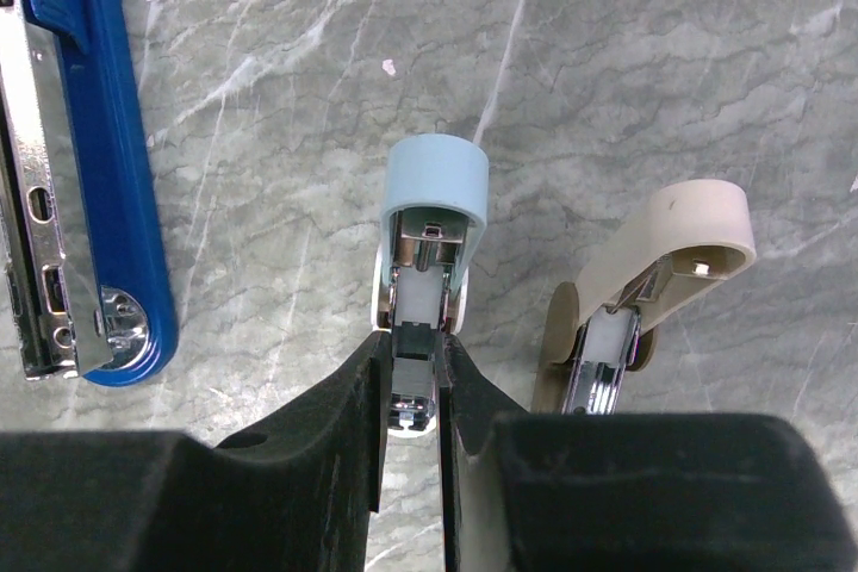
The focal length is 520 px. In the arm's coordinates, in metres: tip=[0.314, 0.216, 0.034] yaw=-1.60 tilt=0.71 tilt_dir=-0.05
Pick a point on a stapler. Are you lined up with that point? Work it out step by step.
Stapler: at (47, 47)
Going straight down, the gripper lands at: (414, 344)
Error right in the image ≈ -0.096 m
Error up in the image ≈ 0.083 m
Image right, in the arm's axes = (cos(yaw), sin(yaw)) = (cos(-1.60), sin(-1.60)) = (-0.029, -1.000)
Image up, in the arm's axes = (-sin(yaw), cos(yaw)) = (1.000, -0.029)
Move = error right × image right + error up × image up = -0.096 × (-0.029, -1.000) + 0.083 × (1.000, -0.029) = (0.086, 0.094) m
Goal = tip + move = (0.314, 0.216) + (0.086, 0.094) = (0.400, 0.310) m
Distance to move = √(0.086² + 0.094²) = 0.127 m
Lined up (within 0.02 m)? 0.127 ≥ 0.02, so no
